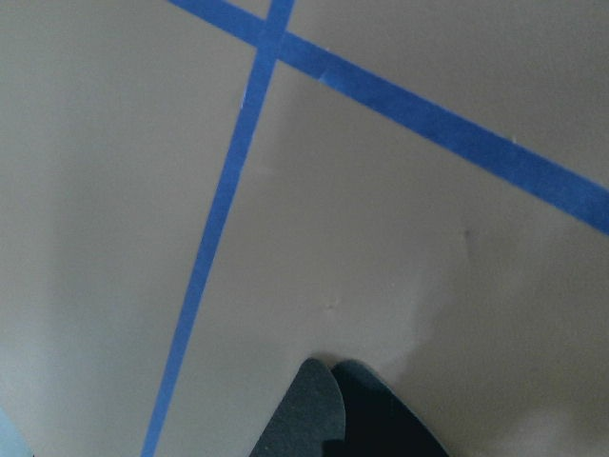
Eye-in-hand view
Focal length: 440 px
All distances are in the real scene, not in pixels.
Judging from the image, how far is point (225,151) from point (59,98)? 11.2 cm
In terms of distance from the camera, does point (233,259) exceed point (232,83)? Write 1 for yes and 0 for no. 1
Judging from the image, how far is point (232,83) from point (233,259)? 7.8 cm
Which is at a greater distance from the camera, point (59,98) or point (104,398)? point (104,398)
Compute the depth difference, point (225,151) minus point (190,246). -2.7 cm
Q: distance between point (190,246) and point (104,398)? 15.5 cm
